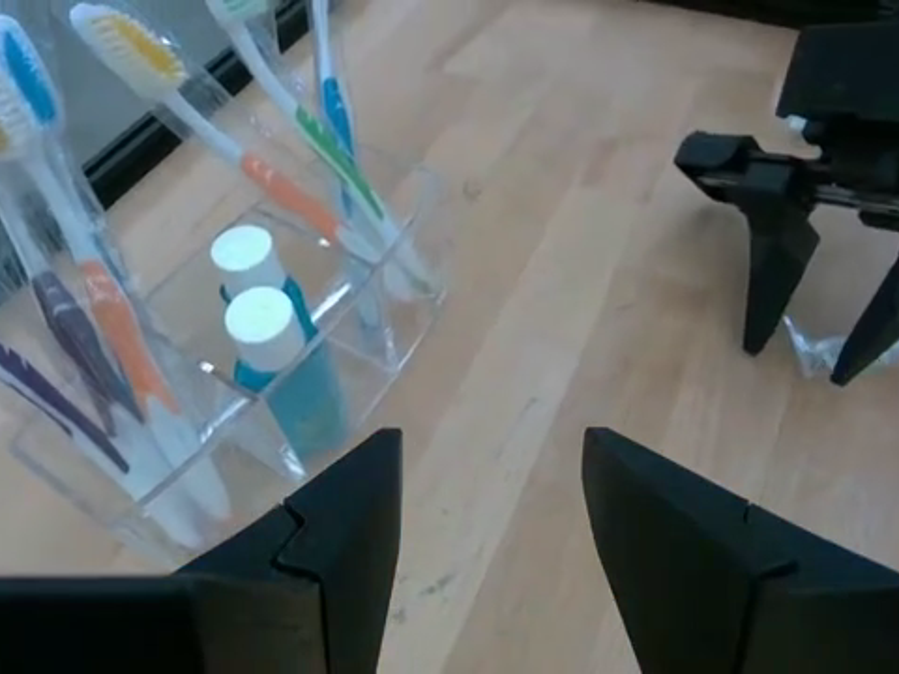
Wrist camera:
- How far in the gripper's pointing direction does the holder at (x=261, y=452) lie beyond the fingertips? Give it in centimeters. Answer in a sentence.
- Projected onto the approach axis, the distance from the fingertips to the holder at (x=261, y=452) comes to 10.5 cm.
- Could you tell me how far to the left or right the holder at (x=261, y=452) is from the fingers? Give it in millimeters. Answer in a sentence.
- The arm's lateral step to align the jaws with the holder at (x=261, y=452) is 76 mm left.
